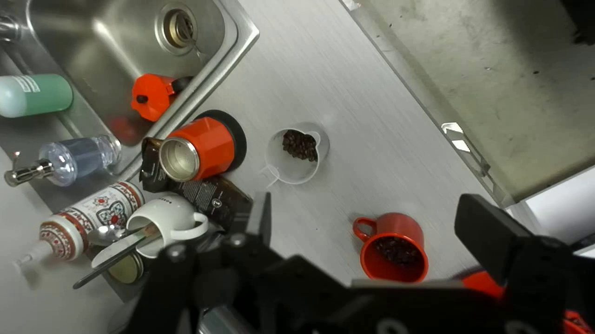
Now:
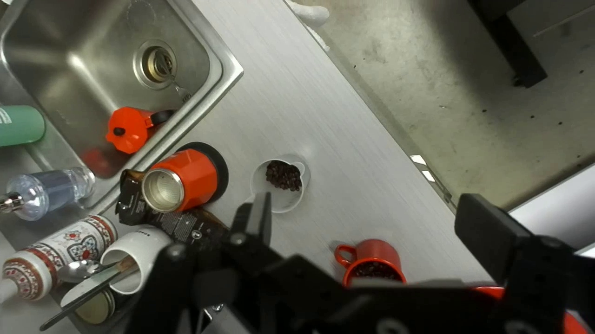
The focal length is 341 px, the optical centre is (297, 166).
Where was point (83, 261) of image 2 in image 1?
[112, 226]
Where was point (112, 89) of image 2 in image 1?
[136, 56]
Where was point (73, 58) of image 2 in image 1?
[98, 25]
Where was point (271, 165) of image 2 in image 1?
[288, 134]
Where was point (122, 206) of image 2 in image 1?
[145, 173]
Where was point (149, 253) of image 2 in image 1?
[171, 221]
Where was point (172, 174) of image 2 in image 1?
[187, 143]
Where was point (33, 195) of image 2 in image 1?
[63, 162]
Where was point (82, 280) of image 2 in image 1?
[110, 243]
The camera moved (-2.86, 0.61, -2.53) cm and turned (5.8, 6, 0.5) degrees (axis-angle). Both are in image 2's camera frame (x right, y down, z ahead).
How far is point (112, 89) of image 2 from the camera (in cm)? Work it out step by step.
Same point in image 1: (136, 56)
Lens distortion: small
With the camera's turn undone = (136, 56) rotated by (-5.8, -6, -0.5) degrees = (94, 90)
Shift in x = 94 − 112 = -18 px
Pixels from centre = 94 − 297 = -203 px
Depth = (focal length × move right − pixels from centre × move ahead) ÷ shift = (341 × (-2.86) − (-203) × (-2.53)) ÷ (-18) = (-975.26 − 513.59) ÷ (-18) = -1488.85 ÷ (-18) = 82.7 cm
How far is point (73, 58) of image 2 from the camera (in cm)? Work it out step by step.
Same point in image 1: (98, 25)
Lens distortion: small
With the camera's turn undone = (98, 25) rotated by (-5.8, -6, -0.5) degrees = (54, 58)
Shift in x = 54 − 73 = -19 px
Pixels from centre = 54 − 297 = -243 px
Depth = (focal length × move right − pixels from centre × move ahead) ÷ shift = (341 × (-2.86) − (-243) × (-2.53)) ÷ (-19) = (-975.26 − 614.79) ÷ (-19) = -1590.05 ÷ (-19) = 83.7 cm
